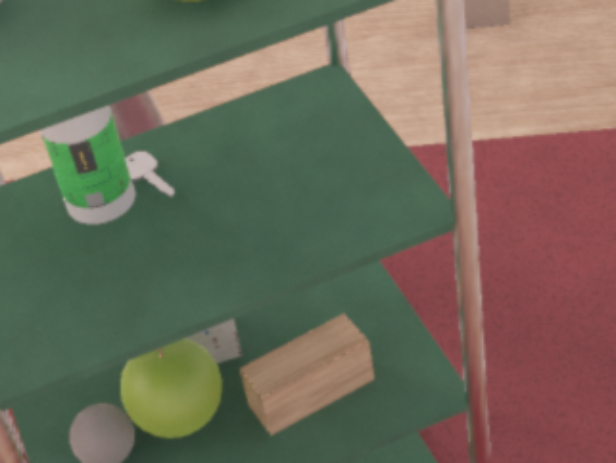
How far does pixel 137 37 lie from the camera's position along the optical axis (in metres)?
0.731

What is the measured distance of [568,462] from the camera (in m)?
1.190

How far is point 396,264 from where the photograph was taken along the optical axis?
139.9 centimetres

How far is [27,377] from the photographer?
817 millimetres

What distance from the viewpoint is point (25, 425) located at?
1041mm

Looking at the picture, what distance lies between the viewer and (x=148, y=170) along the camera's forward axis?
3.095 ft

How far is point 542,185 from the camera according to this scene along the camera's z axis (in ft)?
4.780

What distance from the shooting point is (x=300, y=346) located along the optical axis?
100.2cm

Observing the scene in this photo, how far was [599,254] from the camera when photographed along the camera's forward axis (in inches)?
53.94
